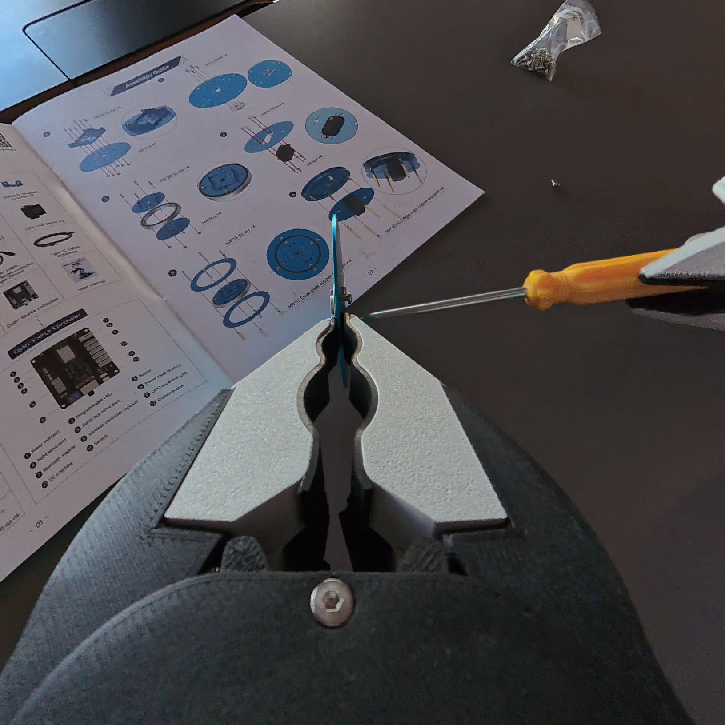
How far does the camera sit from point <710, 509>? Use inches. 7.4
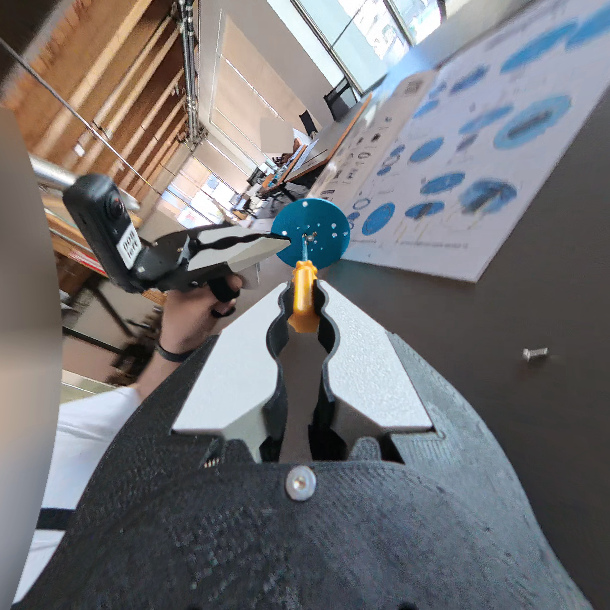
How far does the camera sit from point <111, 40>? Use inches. 120.3
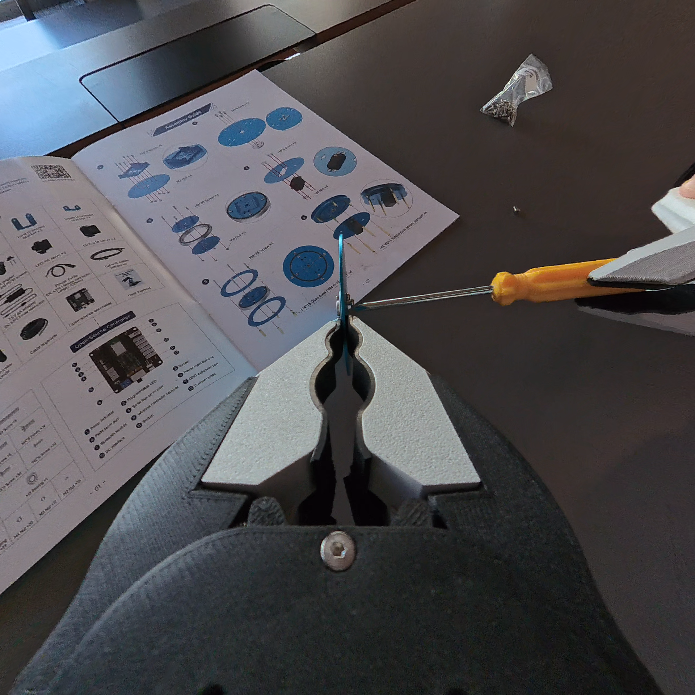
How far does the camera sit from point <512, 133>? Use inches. 11.6
